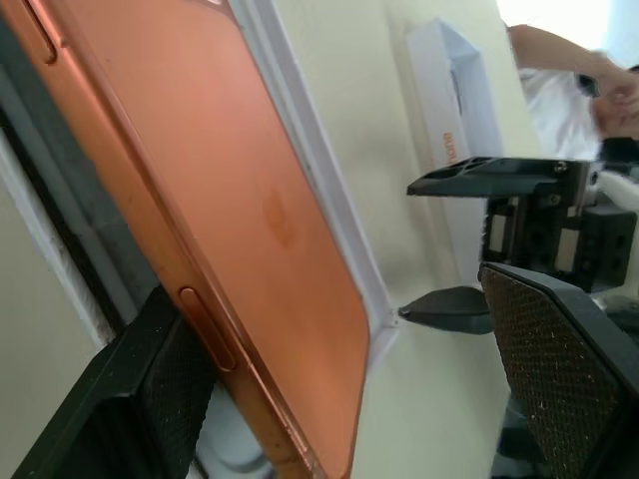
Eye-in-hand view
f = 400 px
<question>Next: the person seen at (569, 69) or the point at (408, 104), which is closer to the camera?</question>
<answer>The point at (408, 104).</answer>
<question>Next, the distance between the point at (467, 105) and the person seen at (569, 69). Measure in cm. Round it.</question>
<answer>About 79 cm.</answer>
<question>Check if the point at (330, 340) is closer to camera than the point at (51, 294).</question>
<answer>No.</answer>
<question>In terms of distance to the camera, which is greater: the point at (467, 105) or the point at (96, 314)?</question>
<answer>The point at (467, 105).</answer>
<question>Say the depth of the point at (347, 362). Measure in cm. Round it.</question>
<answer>About 13 cm.</answer>
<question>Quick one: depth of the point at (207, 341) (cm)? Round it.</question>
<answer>About 7 cm.</answer>
